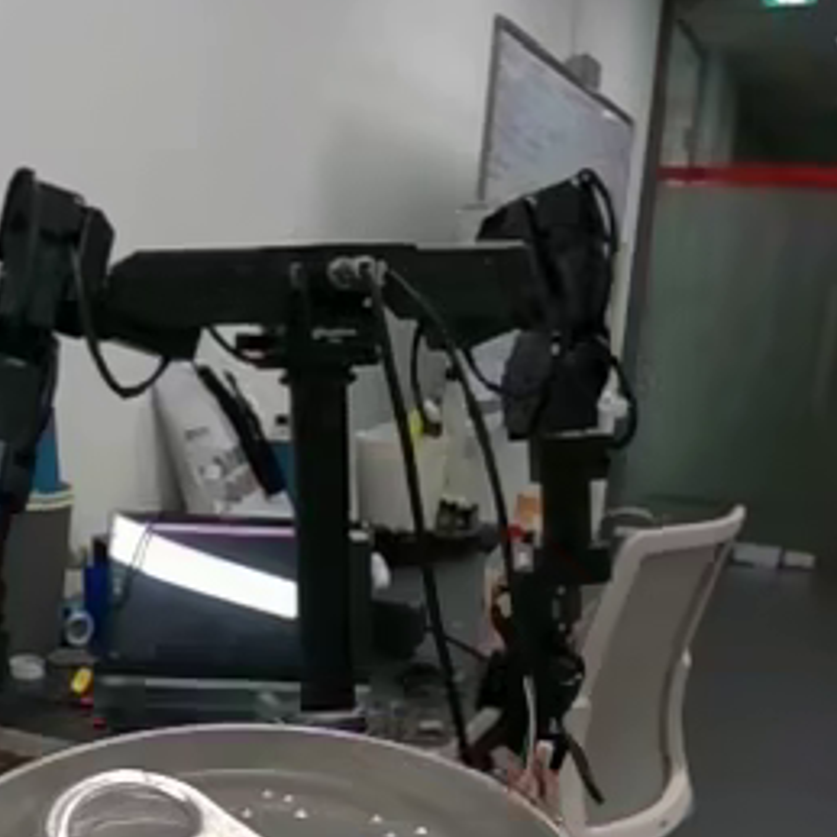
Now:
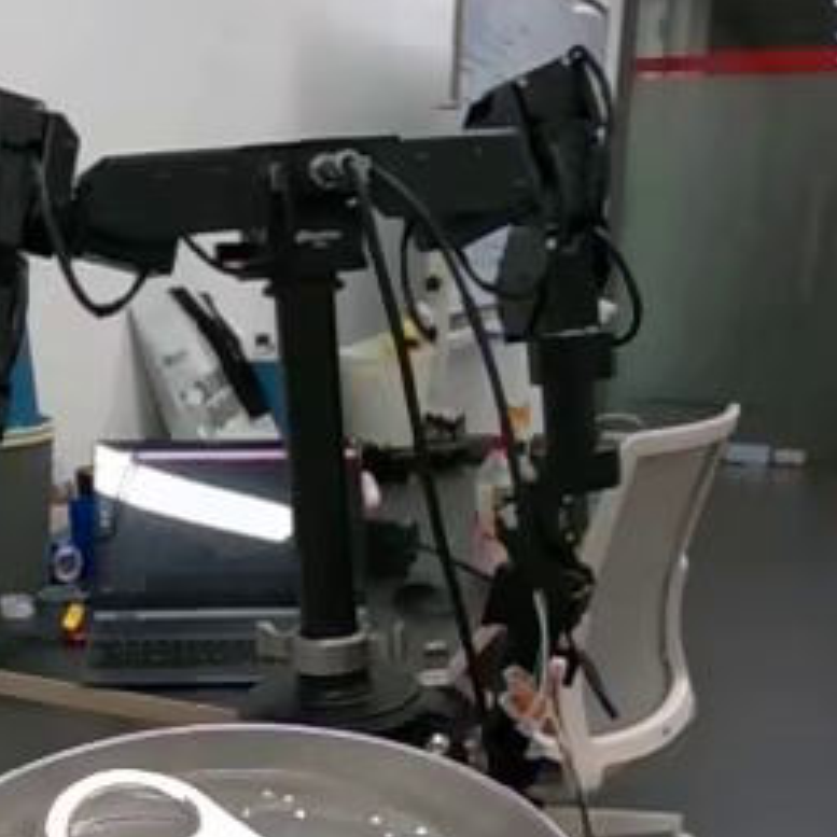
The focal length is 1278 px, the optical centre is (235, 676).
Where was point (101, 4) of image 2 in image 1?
[143, 95]
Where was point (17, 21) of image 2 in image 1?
[61, 107]
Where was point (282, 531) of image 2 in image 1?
[289, 607]
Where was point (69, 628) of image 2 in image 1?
[77, 691]
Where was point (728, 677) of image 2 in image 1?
[730, 774]
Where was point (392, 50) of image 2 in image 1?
[422, 149]
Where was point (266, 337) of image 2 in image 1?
[284, 419]
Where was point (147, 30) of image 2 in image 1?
[185, 121]
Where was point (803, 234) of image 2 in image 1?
[818, 343]
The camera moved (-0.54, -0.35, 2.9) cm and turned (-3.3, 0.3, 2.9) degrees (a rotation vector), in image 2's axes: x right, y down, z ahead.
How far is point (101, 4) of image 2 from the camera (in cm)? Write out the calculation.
In image 1: (143, 95)
Lens distortion: too large to triangulate
Estimated depth ≈ 210.0 cm
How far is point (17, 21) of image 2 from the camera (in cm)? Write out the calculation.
In image 1: (61, 107)
Lens distortion: too large to triangulate
Estimated depth ≈ 190.1 cm
